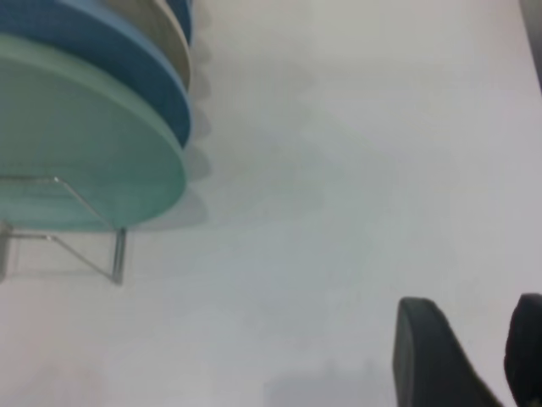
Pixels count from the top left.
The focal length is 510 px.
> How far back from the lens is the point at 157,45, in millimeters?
292 millimeters.
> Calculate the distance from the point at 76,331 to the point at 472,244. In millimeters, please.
My estimate is 308 millimeters.
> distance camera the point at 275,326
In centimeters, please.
Roughly 37.9 centimeters from the viewpoint.
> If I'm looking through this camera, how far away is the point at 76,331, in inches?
Maybe 14.5 inches.
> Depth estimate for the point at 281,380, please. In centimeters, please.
Estimated at 36.6 centimeters.
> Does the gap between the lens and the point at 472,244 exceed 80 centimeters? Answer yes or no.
No.
